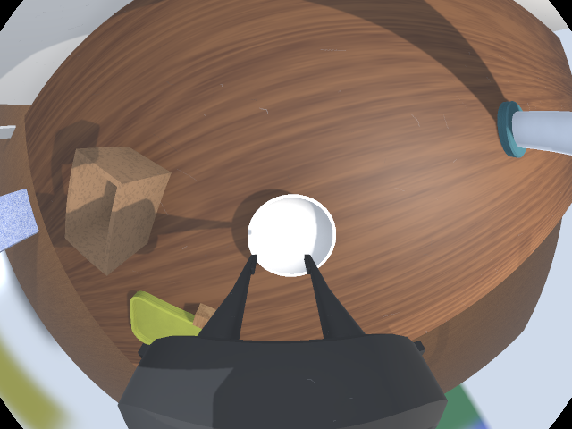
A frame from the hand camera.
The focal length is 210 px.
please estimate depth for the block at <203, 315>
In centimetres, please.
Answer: The block at <203, 315> sits about 22 cm away.
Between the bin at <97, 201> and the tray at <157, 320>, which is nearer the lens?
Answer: The bin sits closer.
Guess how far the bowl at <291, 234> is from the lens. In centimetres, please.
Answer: Close to 21 cm.
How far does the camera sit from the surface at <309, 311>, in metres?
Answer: 0.24 m, roughly.
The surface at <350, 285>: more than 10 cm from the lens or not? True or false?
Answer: True
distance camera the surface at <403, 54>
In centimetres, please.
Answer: Approximately 16 cm.
